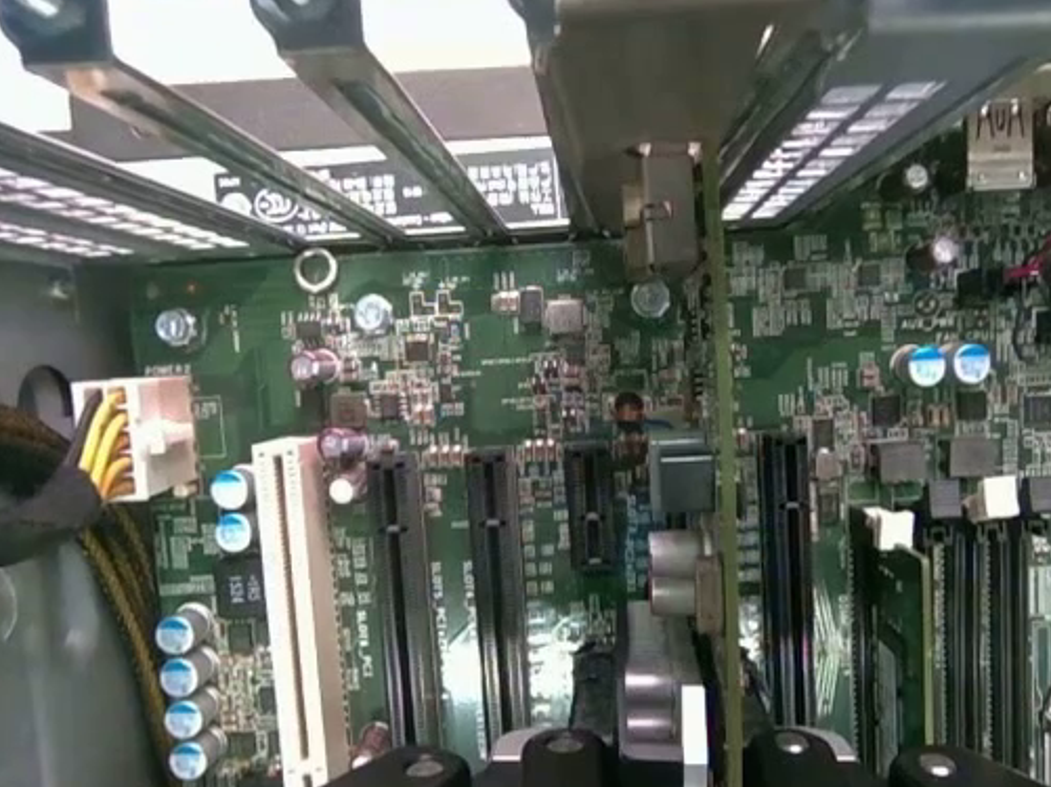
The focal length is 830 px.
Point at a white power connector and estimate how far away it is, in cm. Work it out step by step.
Location: (160, 410)
Edges: (130, 377), (140, 501)
Span in the image = √((140 − 130)² + (501 − 377)²) = 124 px
Physical span ≈ 2.3 cm
Distance from the camera = focal length × physical span / span in the image = 830 × 2.3 / 124 = 15.4 cm
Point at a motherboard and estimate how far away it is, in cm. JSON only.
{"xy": [1012, 494], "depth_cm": 16.1}
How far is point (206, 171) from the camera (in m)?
0.108
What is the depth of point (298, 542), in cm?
16.6
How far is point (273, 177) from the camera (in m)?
0.112
